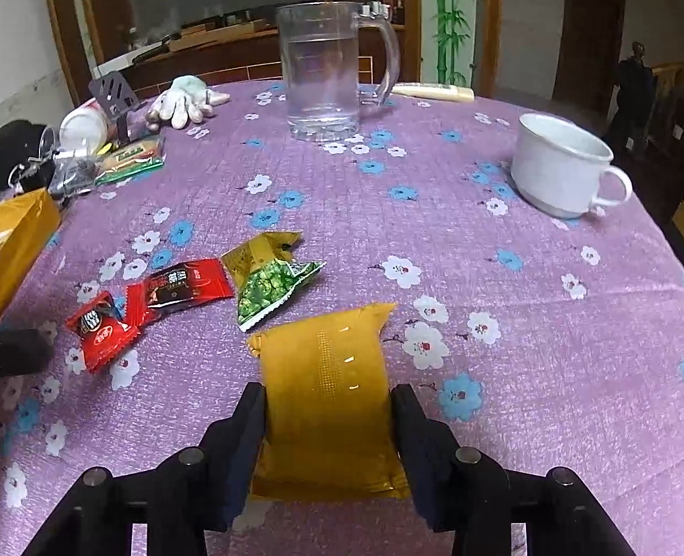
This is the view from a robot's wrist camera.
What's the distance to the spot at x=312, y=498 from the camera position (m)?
0.096 metres

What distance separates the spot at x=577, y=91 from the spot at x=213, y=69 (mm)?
4203 millimetres

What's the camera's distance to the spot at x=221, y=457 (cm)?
7.2 centimetres

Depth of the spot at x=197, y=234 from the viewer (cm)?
22.3 centimetres

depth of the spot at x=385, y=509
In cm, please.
10.5 centimetres

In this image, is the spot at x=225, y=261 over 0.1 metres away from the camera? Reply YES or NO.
YES

